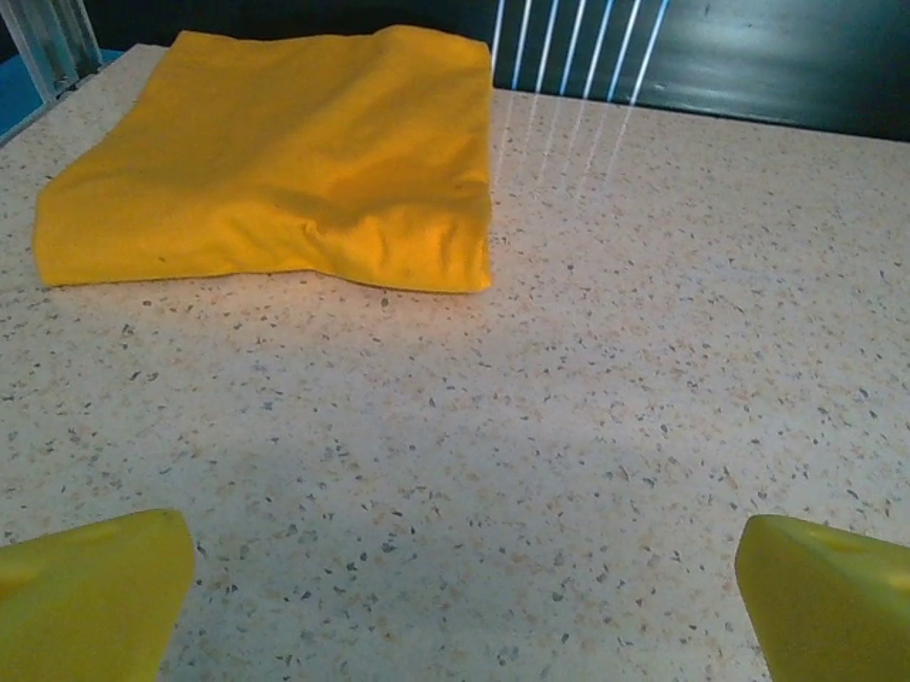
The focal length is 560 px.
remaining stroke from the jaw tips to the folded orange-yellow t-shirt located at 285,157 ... 18.2 cm.
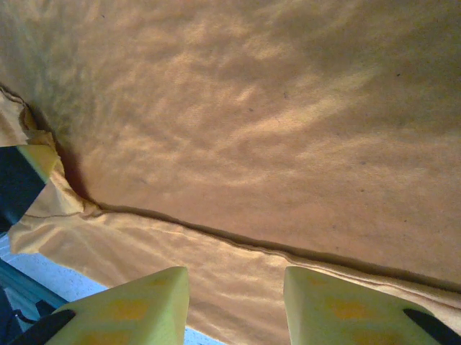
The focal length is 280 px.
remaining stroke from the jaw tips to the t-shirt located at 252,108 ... 8.9 cm.
